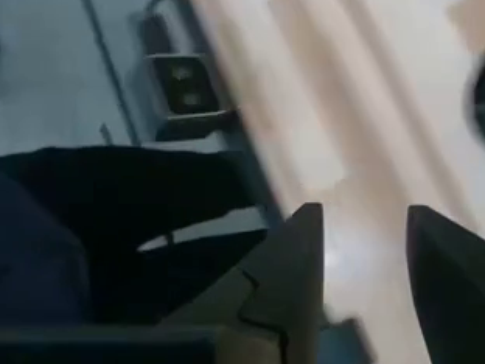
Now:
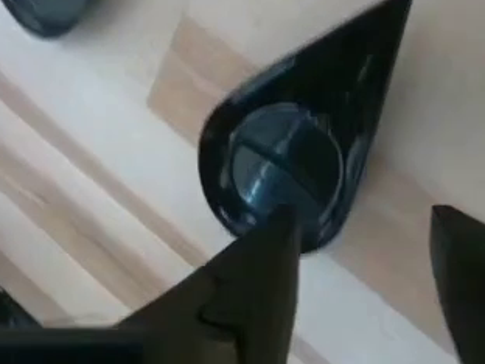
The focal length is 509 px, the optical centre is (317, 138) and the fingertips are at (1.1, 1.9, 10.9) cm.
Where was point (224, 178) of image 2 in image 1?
[483, 90]
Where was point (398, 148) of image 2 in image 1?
out of view
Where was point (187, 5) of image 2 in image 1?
out of view
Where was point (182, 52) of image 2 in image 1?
out of view
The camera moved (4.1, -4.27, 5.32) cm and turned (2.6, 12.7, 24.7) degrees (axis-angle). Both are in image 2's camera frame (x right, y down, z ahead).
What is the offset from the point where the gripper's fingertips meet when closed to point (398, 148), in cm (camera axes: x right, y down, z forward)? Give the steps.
Same point in image 1: out of view, so can't triangulate
Depth ≈ 14.0 cm
Right of the camera = (x - centre x) * depth / focal length = (398 - 317) * 14.0 / 509 = 2.2 cm
Down from the camera = (y - centre y) * depth / focal length = (148 - 138) * 14.0 / 509 = 0.3 cm
From the fingertips = (right, down, depth) - fingertips = (2.2, 0.3, 14.0) - (1.1, 1.9, 10.9) = (1.1, -1.6, 3.1) cm
Would closing now pinch that exact spot? no
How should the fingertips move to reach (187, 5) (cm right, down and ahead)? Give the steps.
Same point in image 1: out of view, so can't triangulate
Depth ≈ 15.5 cm
Right of the camera = (x - centre x) * depth / focal length = (187 - 317) * 15.5 / 509 = -4.0 cm
Down from the camera = (y - centre y) * depth / focal length = (5 - 138) * 15.5 / 509 = -4.1 cm
From the fingertips = (right, down, depth) - fingertips = (-4.0, -4.1, 15.5) - (1.1, 1.9, 10.9) = (-5.1, -6.0, 4.6) cm
Would closing now pinch that exact spot? no
